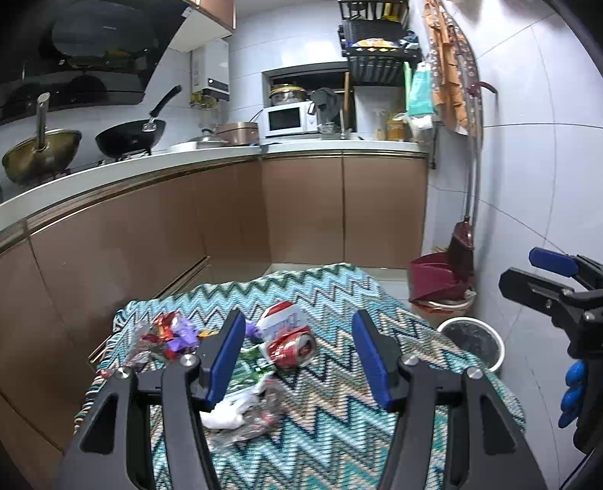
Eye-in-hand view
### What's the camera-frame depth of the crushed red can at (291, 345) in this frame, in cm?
29.6 centimeters from the camera.

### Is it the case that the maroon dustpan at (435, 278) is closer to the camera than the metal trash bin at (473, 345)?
No.

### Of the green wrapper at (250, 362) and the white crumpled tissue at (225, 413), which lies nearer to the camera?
the white crumpled tissue

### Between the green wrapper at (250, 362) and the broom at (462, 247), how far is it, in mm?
Just about 748 millimeters.

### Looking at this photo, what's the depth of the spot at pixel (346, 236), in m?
Looks like 1.285 meters.

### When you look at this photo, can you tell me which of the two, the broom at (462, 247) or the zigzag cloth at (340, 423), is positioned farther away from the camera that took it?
It would be the broom.

